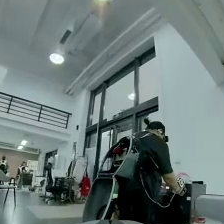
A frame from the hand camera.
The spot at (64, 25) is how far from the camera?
Close to 4.684 m.
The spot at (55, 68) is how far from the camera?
Close to 6.711 m.
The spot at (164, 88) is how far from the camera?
Close to 3.192 m.
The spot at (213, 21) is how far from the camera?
Close to 1.637 m.
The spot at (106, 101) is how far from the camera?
Close to 5.646 m.
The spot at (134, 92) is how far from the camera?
Close to 4.433 m.
